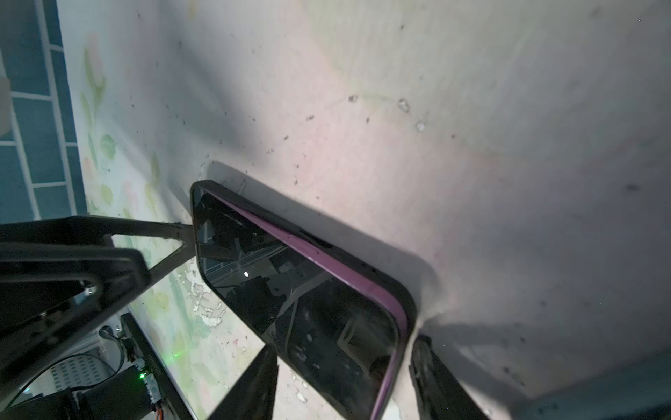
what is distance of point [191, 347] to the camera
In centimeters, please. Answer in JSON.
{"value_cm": 24.2}

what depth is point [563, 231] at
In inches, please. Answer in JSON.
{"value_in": 2.6}

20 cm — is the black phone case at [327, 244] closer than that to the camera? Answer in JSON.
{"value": true}

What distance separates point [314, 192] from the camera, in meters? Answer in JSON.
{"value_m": 0.112}

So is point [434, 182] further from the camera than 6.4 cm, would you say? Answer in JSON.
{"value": true}

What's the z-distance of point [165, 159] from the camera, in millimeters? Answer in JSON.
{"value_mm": 191}

